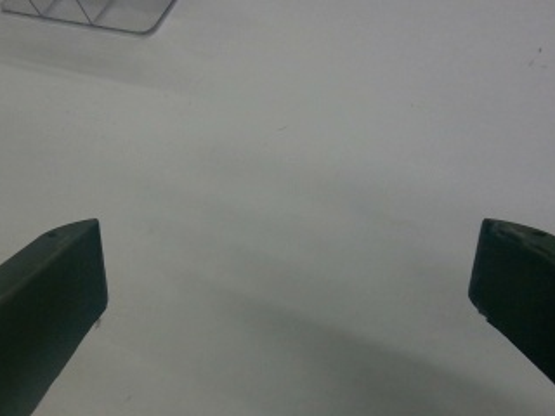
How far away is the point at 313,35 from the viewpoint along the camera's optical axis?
20.6cm

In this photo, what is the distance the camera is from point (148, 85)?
0.200 m

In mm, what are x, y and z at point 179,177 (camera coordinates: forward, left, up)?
(172, 46, 14)

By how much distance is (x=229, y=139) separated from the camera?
180 mm

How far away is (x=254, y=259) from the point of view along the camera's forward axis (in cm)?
15.3

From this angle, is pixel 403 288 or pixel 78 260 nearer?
pixel 78 260

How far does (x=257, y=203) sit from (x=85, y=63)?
142 millimetres

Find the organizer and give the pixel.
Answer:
[92,14]

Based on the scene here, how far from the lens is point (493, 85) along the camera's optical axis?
0.180m

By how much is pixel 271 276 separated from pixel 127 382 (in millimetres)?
66

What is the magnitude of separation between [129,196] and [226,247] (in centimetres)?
5.4

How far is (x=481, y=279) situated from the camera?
92 mm

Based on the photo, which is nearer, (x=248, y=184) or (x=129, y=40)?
(x=248, y=184)

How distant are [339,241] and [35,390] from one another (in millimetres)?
114

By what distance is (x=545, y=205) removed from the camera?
154 mm

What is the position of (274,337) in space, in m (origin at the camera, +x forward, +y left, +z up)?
(0.139, 0.001, -0.048)

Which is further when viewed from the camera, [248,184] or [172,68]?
[172,68]

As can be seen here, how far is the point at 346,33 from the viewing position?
0.670 ft
